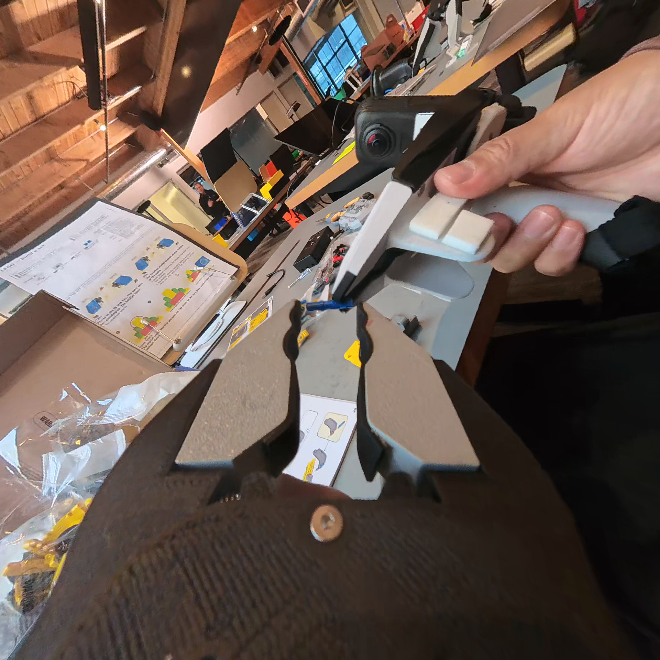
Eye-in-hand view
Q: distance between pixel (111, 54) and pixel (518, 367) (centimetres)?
659.6 centimetres
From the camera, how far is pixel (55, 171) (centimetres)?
497.9 centimetres
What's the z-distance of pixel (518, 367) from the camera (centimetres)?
29.4 centimetres
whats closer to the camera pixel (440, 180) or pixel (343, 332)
pixel (440, 180)
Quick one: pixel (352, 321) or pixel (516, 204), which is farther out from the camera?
pixel (352, 321)
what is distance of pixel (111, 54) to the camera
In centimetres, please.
411.4 centimetres
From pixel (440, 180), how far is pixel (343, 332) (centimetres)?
20.9 centimetres
